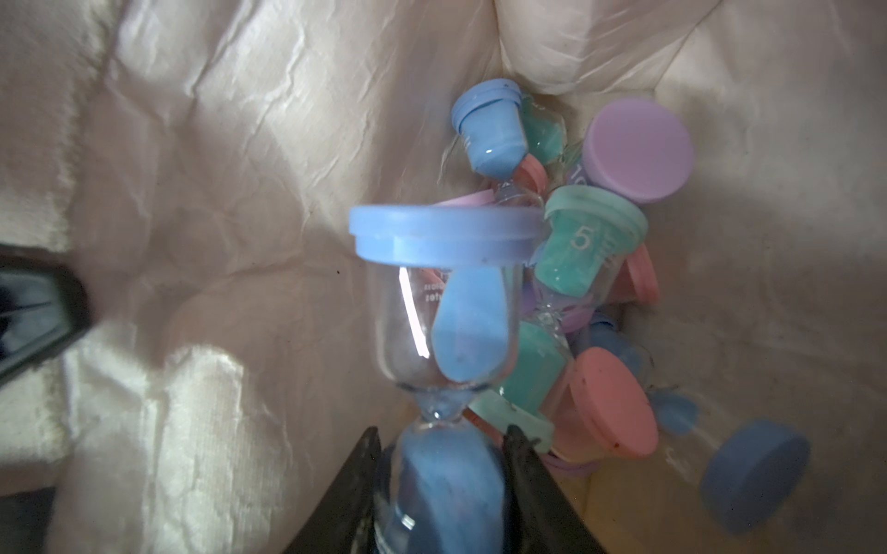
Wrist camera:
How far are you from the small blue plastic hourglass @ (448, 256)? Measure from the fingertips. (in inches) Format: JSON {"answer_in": 2.4}
